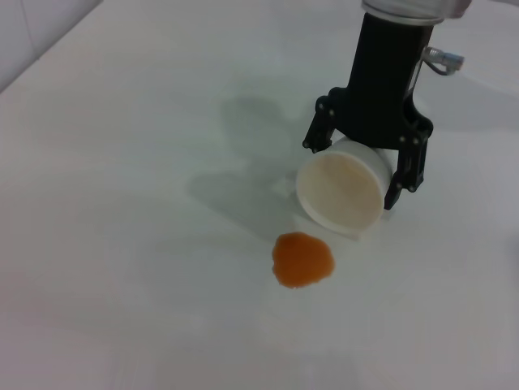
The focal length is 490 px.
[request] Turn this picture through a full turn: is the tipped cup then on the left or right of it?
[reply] right
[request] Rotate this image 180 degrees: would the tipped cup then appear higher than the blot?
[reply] no
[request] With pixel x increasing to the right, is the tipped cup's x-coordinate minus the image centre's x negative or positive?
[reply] positive
